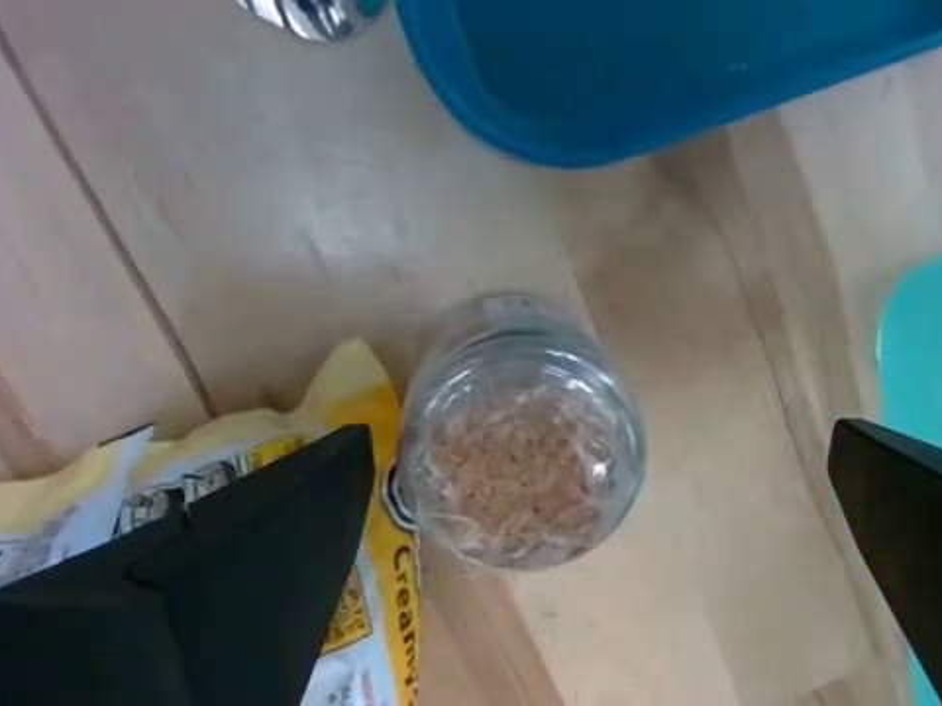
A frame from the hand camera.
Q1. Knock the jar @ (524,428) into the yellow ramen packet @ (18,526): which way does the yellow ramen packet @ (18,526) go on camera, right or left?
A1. left

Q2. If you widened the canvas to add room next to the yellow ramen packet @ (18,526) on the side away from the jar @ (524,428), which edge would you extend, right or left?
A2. left

